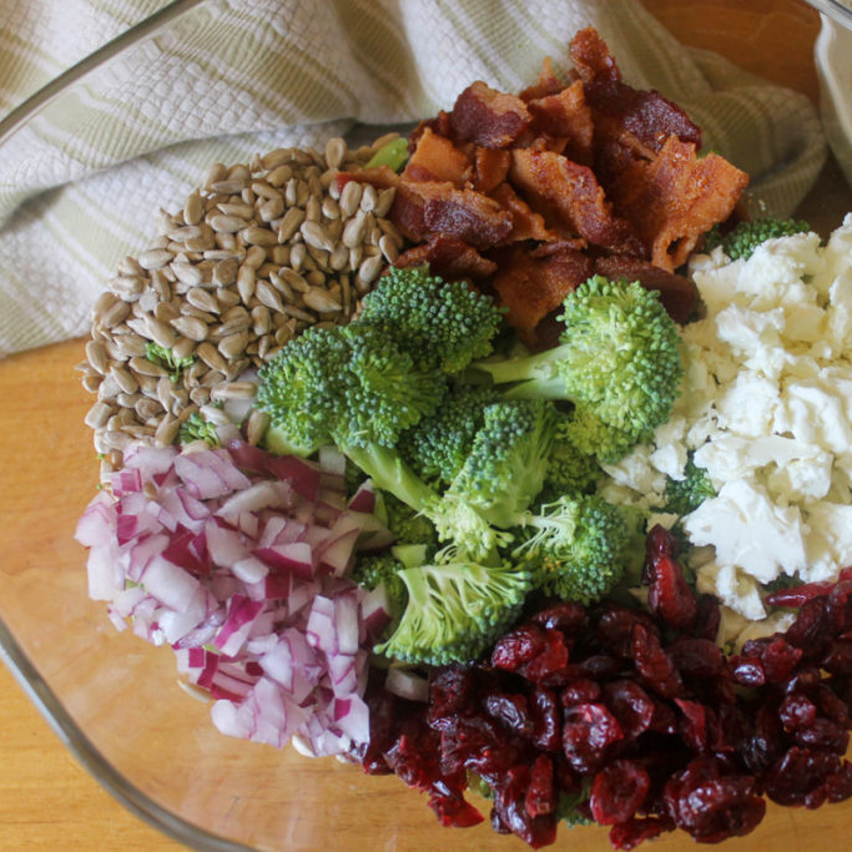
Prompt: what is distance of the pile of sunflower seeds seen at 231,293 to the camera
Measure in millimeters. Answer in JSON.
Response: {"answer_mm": 303}

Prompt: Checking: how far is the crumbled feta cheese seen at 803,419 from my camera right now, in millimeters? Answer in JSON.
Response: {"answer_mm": 276}

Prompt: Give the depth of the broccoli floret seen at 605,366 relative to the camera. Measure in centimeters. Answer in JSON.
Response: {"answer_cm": 28.1}

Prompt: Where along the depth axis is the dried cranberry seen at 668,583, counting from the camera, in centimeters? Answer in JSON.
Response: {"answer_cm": 28.0}

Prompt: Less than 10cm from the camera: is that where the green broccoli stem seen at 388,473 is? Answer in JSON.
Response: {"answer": false}

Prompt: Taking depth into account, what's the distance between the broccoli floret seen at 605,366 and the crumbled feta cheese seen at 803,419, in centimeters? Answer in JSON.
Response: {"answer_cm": 4.8}

